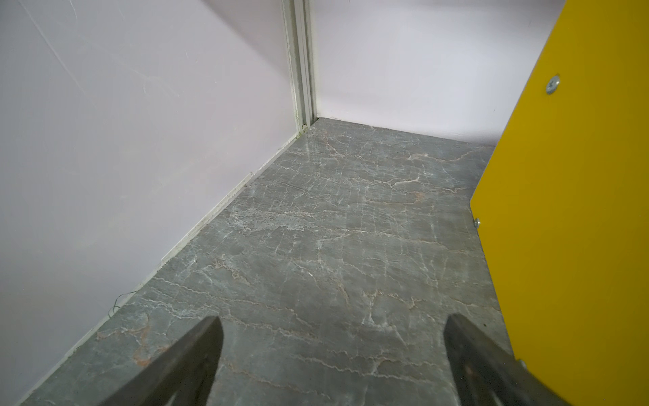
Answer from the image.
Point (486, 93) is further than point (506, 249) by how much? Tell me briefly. The depth of point (486, 93) exceeds that of point (506, 249) by 16.6 cm.
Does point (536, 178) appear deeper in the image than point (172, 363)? yes
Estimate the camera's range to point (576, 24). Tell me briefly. Along the camera's viewing axis, point (576, 24) is 14.3 cm out.
